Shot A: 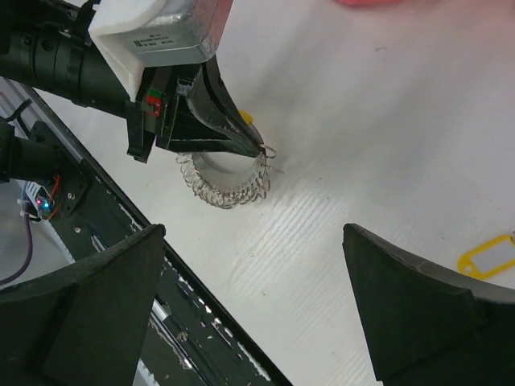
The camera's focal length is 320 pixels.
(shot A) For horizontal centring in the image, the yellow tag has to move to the left.
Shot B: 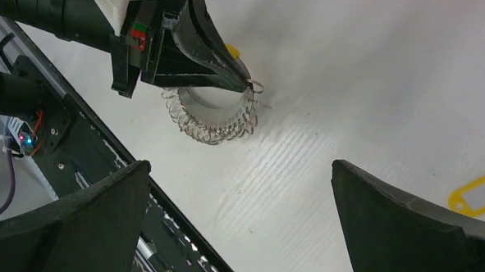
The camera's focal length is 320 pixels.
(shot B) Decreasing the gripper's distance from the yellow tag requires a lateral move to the right.
